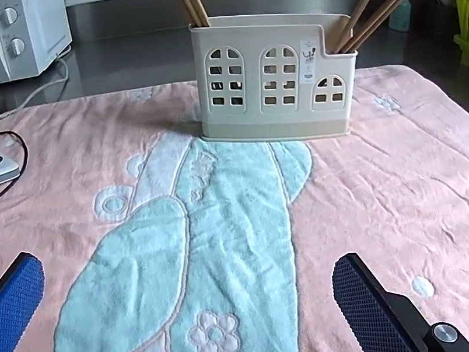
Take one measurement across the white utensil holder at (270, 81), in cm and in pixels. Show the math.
True size ≈ 15.9 cm
Opposite edges: (272, 14), (277, 140)
Apparent size = √((277 - 272)² + (140 - 14)²) = 126 px
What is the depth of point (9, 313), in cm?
8.5
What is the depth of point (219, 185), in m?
0.373
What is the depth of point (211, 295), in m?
0.262
